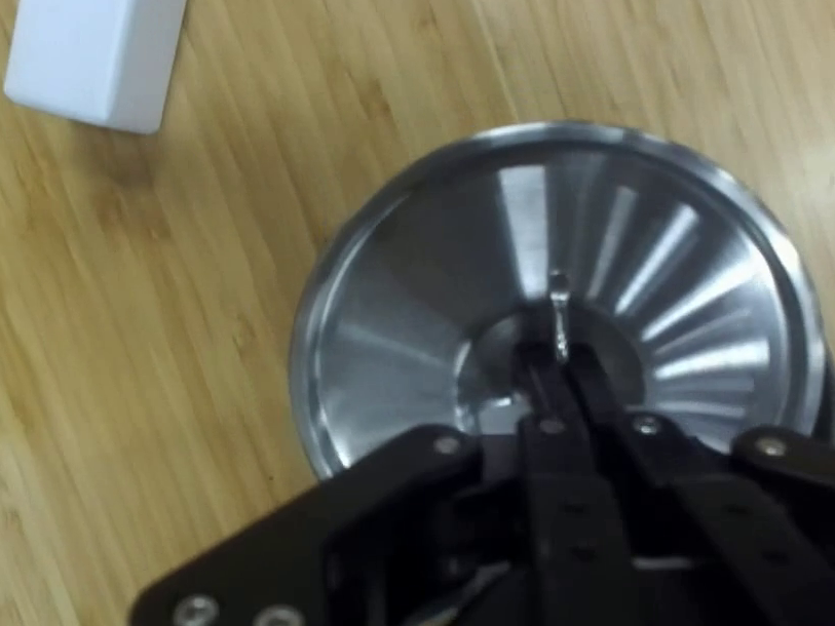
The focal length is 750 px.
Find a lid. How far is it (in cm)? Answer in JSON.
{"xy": [528, 237], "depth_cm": 17.2}
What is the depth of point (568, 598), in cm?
7.8
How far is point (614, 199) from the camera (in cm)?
17.0
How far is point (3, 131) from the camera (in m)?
0.276
